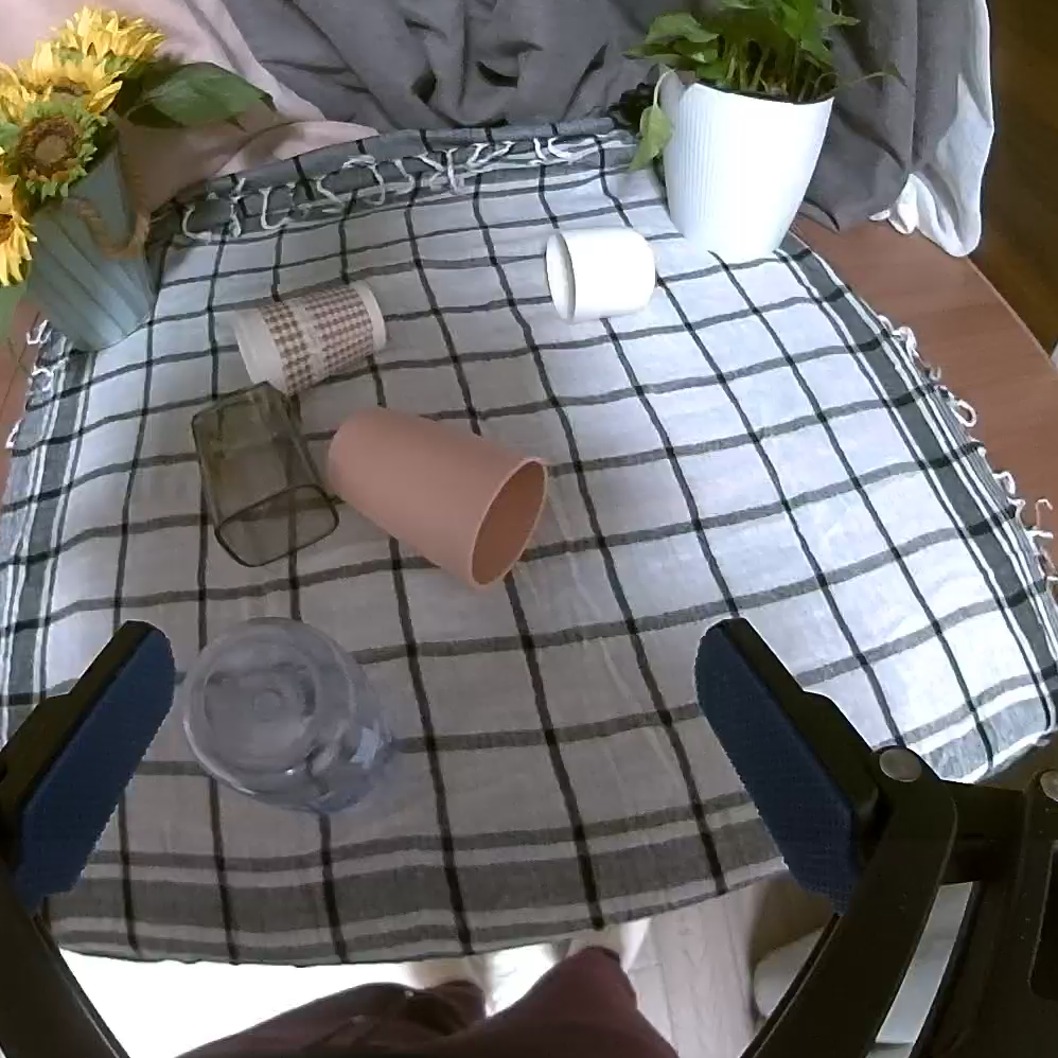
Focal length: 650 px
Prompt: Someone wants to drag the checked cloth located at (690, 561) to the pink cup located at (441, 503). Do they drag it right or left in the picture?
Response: Left

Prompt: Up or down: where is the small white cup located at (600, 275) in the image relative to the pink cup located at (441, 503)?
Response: Up

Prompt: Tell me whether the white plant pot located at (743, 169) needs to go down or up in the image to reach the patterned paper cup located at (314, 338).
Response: Down

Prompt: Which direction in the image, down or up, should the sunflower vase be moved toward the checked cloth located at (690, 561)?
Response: Down

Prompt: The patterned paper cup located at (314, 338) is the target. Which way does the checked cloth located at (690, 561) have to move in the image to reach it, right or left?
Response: Left

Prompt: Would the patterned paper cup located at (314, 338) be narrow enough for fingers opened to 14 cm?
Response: Yes

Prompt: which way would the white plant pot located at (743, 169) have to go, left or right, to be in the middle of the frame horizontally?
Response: Left

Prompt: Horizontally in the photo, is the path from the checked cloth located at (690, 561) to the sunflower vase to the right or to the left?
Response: Left

